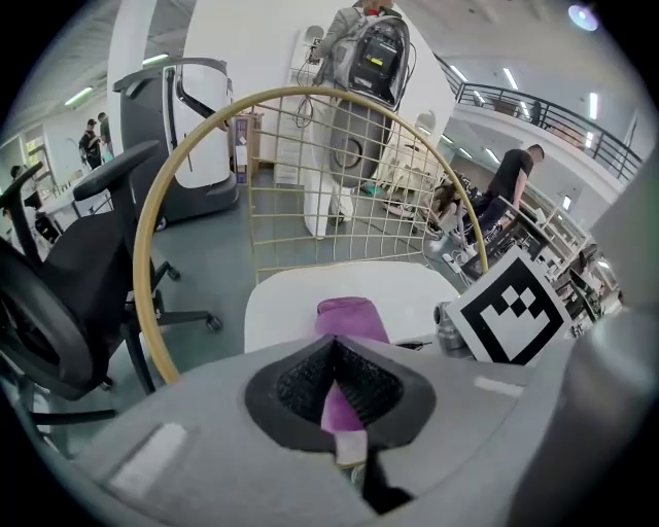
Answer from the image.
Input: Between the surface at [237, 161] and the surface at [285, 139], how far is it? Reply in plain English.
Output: Somewhere around 19.9 inches.
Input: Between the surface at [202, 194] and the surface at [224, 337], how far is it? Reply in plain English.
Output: I'd say 35.1 inches.
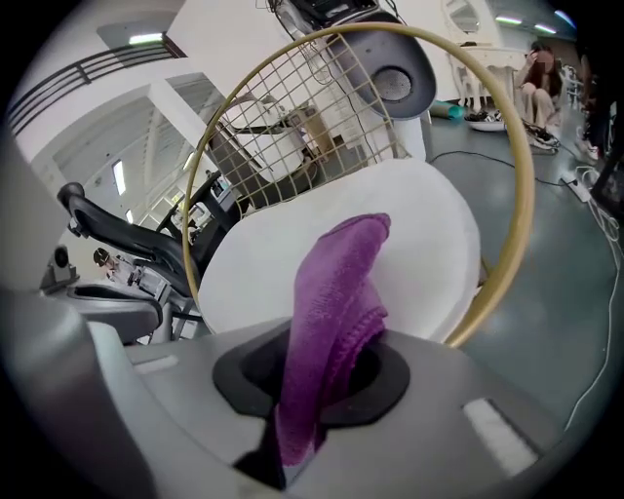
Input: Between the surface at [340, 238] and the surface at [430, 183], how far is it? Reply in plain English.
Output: Somewhere around 4.7 inches.
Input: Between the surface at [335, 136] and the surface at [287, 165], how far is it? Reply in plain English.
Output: I'd say 48.7 inches.
